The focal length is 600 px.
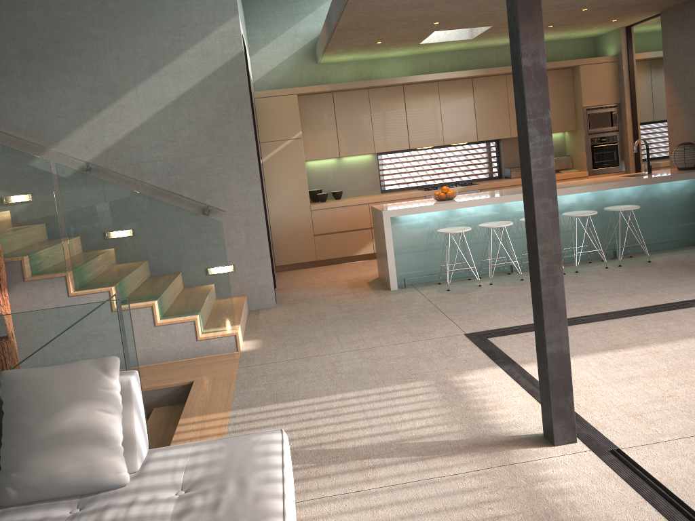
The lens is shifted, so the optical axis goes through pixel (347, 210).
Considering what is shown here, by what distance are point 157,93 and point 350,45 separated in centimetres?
270

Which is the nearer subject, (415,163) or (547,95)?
(547,95)

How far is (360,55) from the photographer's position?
863 cm

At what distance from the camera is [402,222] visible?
681 centimetres

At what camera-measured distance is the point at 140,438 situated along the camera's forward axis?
250cm

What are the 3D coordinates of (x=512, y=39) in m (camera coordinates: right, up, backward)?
(0.80, 0.82, -2.89)

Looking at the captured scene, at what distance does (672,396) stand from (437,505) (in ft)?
5.57

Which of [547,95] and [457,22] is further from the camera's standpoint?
[457,22]

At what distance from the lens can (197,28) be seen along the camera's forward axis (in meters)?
6.22

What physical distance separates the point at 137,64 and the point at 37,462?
474 cm

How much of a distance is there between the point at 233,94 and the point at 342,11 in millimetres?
1442

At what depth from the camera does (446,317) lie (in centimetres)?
541

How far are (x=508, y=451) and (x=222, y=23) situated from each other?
197 inches

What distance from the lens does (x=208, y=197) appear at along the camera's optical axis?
6372 mm

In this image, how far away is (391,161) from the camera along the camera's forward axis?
943 centimetres

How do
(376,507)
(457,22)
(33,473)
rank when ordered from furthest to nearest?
(457,22) → (376,507) → (33,473)

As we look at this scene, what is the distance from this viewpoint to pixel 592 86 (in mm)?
8920

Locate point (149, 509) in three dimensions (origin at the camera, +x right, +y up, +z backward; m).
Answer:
(-0.70, -1.06, -2.11)

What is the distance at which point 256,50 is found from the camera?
8.90 metres

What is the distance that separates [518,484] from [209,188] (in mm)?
4538

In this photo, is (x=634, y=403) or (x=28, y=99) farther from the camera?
(x=28, y=99)

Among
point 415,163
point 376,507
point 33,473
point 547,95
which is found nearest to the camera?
point 33,473

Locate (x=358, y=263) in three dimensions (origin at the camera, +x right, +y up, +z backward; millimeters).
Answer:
(150, -763, -8567)
